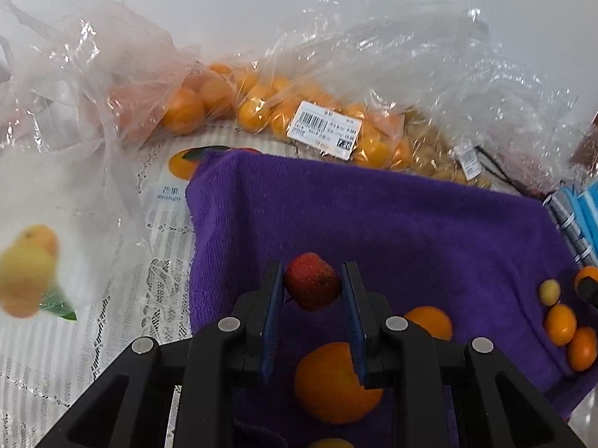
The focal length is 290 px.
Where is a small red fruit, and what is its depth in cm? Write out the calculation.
Pixel: (312, 287)
Opposite edges: (292, 261), (331, 304)
Size in pixels = √((331 − 292)² + (304 − 261)²) = 58 px
Real size ≈ 2.4 cm
Depth = focal length × real size ÷ size in pixels = 290 × 2.4 ÷ 58 = 12.0 cm
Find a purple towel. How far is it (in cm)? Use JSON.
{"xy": [409, 228], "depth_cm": 21.1}
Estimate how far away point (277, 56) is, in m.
0.25
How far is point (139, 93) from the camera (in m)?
0.16
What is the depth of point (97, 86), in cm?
8.9
